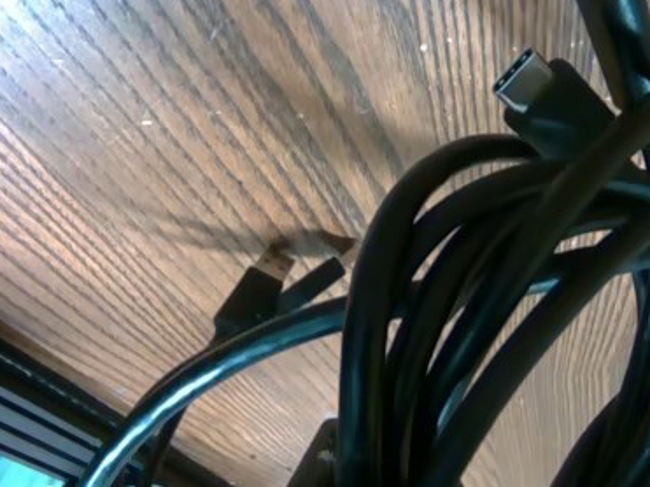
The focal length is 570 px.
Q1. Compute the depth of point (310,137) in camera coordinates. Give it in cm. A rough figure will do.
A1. 18 centimetres

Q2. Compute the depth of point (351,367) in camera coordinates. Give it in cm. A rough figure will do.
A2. 8 centimetres

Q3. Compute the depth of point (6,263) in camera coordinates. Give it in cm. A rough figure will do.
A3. 23 centimetres

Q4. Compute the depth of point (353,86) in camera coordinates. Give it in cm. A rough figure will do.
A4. 16 centimetres

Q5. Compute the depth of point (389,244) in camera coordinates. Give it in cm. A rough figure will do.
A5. 8 centimetres

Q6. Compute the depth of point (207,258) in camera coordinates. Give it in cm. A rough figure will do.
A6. 22 centimetres

